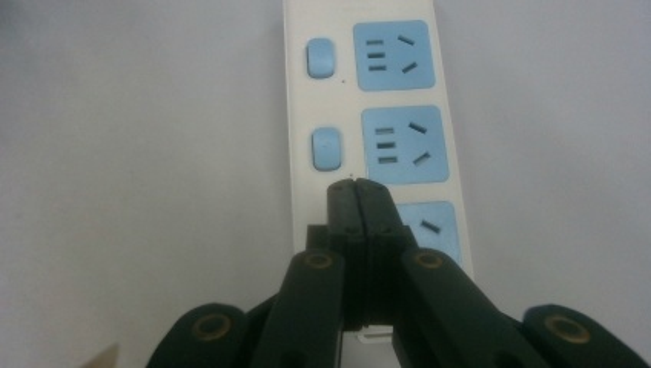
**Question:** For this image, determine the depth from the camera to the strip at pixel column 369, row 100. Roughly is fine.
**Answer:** I'd say 6 in.

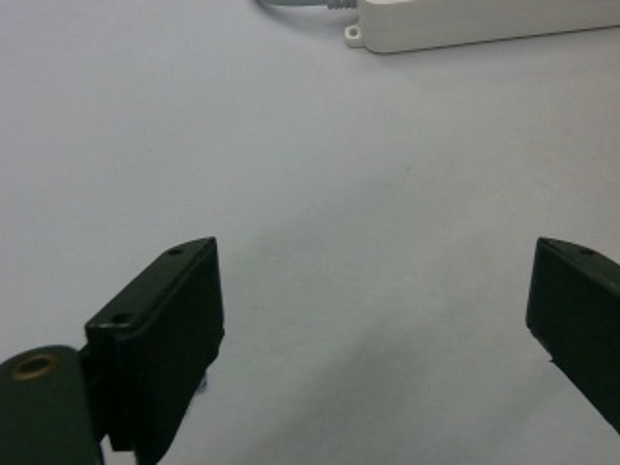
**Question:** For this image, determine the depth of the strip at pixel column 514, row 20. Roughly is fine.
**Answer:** I'd say 8 in.

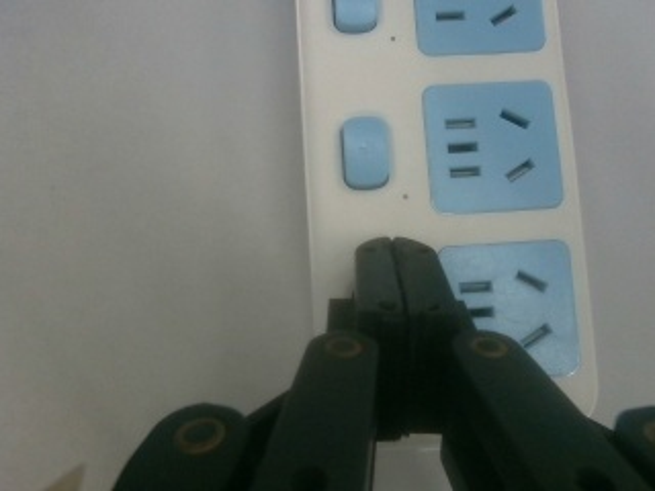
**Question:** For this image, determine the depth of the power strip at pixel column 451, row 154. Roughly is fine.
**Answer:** I'd say 4 in.

